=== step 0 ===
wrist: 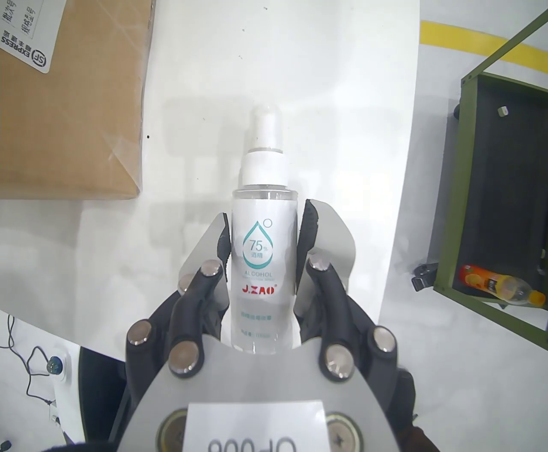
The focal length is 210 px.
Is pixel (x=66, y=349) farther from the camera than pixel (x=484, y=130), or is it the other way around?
Pixel (x=484, y=130)
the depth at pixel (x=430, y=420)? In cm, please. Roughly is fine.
70 centimetres
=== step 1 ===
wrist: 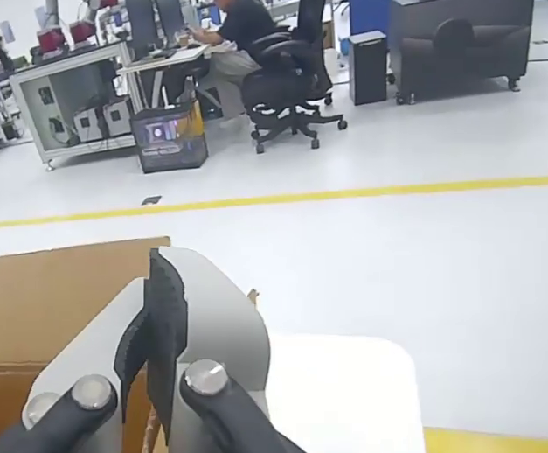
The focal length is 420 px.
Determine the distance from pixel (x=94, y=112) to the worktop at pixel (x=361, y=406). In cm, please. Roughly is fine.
338 centimetres
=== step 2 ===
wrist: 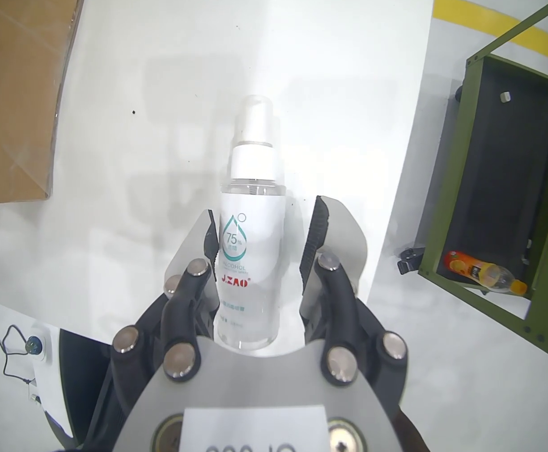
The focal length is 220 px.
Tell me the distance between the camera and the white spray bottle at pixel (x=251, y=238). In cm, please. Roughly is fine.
11 centimetres
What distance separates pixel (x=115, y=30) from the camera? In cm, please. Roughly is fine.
14 centimetres
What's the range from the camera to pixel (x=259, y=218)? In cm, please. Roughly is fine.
11 centimetres
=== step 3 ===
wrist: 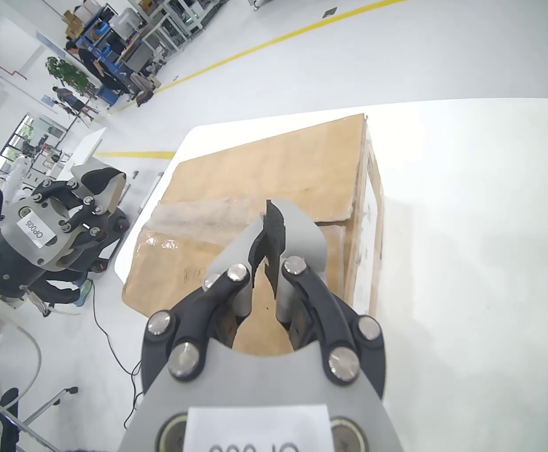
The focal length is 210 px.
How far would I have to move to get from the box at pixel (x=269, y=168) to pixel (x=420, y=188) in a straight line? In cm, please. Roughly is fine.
22 centimetres
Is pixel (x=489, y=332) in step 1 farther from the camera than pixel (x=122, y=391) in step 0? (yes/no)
Yes
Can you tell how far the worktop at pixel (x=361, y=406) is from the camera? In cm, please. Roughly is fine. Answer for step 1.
50 centimetres
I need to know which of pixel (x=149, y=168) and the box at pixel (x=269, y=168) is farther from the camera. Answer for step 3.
Pixel (x=149, y=168)
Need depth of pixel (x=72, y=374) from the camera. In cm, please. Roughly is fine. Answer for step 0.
47 centimetres
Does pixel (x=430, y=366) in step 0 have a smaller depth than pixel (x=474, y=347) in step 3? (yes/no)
No
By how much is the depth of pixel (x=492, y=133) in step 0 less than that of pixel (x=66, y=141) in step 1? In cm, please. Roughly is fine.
282 centimetres
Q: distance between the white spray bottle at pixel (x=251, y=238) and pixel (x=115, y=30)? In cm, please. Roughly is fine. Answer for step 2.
18 centimetres
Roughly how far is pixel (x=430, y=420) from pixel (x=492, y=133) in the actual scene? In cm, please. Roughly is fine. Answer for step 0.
106 centimetres
